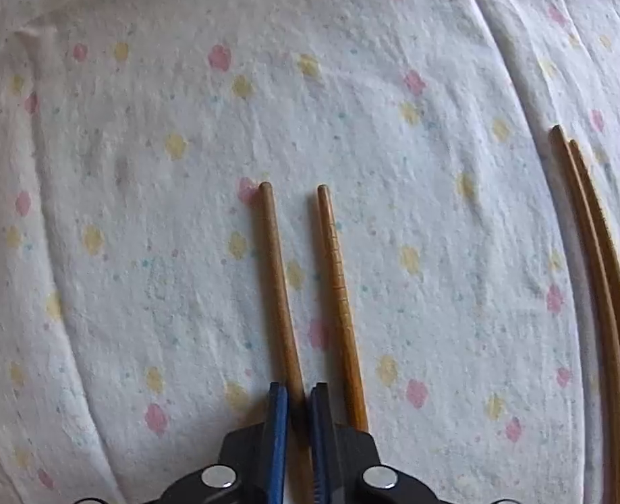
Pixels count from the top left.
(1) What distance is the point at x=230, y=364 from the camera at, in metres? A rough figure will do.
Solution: 0.13
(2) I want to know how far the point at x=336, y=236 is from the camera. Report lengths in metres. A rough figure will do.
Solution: 0.13
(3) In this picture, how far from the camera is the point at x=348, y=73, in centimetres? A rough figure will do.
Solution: 13
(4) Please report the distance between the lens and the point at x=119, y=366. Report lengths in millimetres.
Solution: 124
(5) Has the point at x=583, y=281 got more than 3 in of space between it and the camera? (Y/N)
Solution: Y.
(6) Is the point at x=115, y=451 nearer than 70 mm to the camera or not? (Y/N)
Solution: N.
